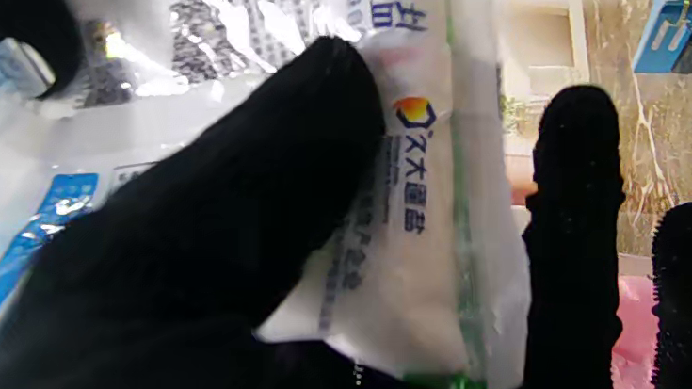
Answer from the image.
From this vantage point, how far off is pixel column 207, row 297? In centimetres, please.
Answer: 6.5 centimetres
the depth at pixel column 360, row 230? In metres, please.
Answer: 0.083 metres
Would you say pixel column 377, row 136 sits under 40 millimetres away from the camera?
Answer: no
